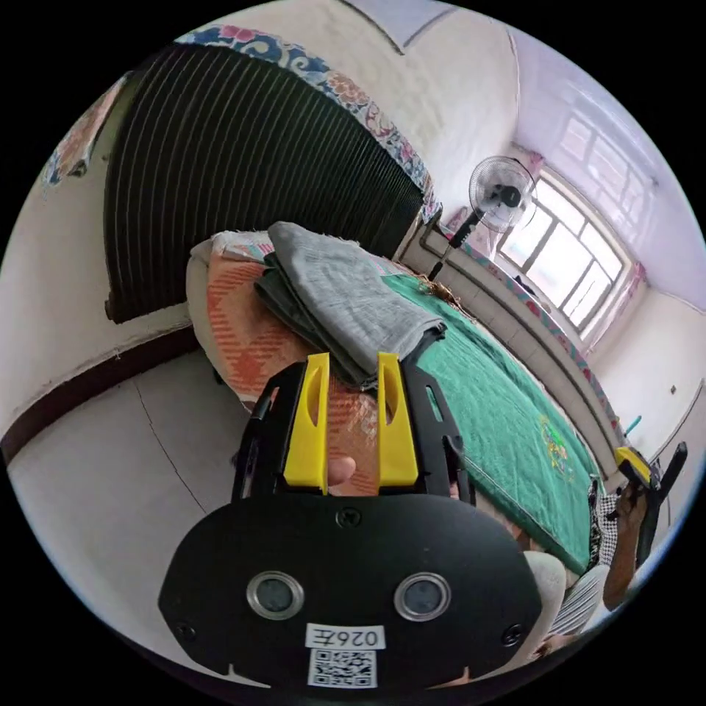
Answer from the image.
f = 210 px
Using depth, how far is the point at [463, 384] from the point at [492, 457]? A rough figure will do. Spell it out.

Eighteen centimetres

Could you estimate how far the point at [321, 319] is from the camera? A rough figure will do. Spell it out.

Twenty-four centimetres

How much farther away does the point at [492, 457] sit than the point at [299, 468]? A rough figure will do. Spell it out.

Twenty-four centimetres

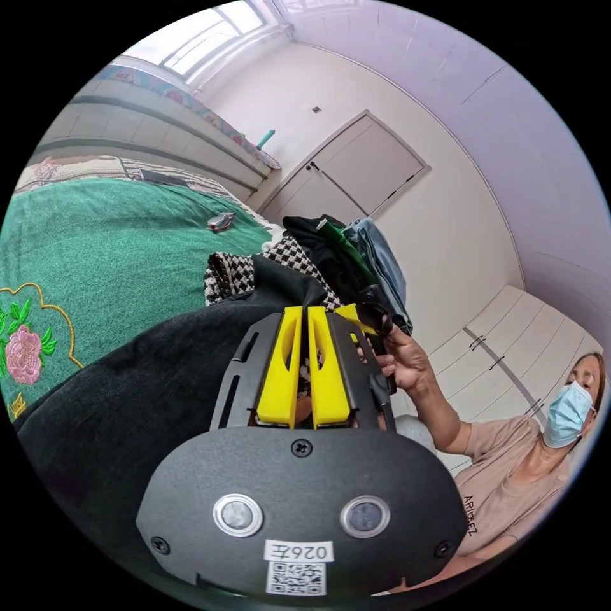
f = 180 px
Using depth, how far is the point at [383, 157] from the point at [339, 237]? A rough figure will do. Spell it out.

Two hundred nineteen centimetres

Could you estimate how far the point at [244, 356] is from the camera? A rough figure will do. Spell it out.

Eight centimetres

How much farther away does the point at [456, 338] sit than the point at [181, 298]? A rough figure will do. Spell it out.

Two hundred eleven centimetres

